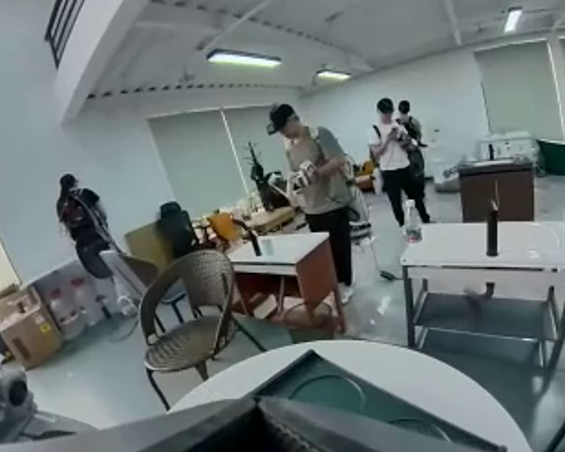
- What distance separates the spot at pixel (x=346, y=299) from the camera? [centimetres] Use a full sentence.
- The distance from the camera to the spot at pixel (x=346, y=299) is 227.2 centimetres.
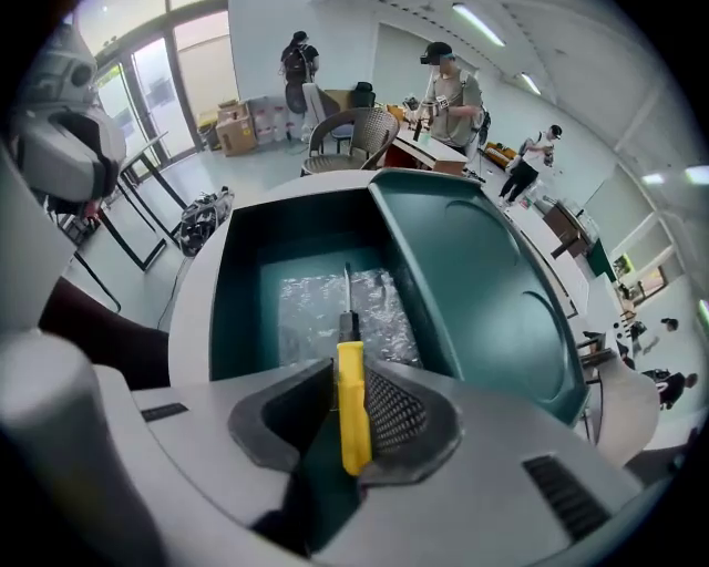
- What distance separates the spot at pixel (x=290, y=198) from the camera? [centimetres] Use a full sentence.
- The distance from the camera to the spot at pixel (x=290, y=198) is 13.3 centimetres.
